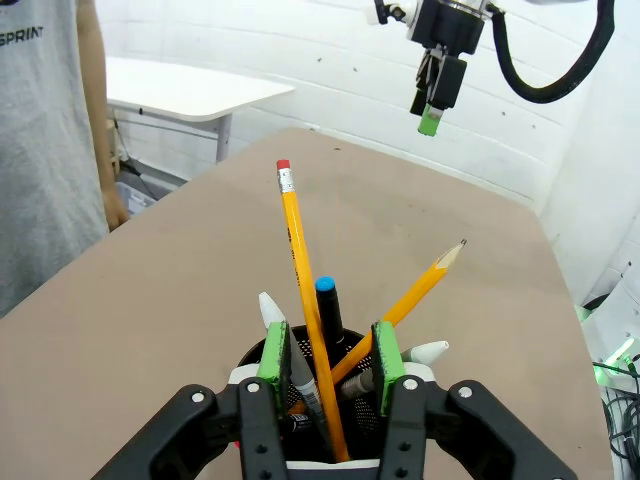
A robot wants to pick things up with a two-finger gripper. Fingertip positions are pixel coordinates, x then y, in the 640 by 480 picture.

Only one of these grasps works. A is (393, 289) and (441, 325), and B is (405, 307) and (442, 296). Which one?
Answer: A

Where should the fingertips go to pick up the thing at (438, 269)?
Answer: [[405, 286], [444, 317]]

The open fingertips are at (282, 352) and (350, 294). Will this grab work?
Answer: No

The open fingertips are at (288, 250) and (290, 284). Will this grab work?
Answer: No

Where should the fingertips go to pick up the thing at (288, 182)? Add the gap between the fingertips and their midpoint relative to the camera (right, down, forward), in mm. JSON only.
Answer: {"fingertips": [[258, 241], [311, 242]], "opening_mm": 30, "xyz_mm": [-18, -2, 197]}

